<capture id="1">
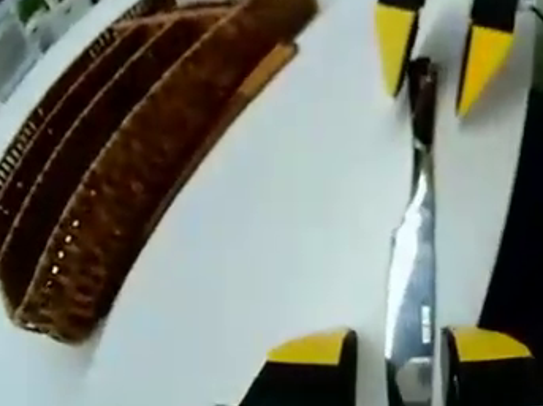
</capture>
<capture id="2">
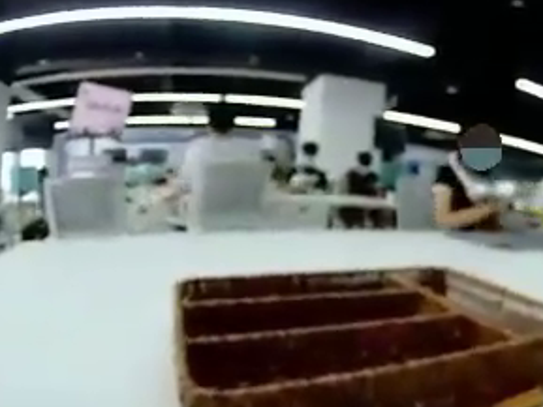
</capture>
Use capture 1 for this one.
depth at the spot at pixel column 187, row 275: 17.1 cm
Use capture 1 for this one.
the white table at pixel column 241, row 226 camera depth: 17.3 cm
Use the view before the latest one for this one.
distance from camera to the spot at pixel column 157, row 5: 37.5 cm
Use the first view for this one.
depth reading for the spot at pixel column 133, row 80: 24.7 cm
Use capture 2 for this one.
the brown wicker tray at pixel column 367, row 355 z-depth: 30.2 cm
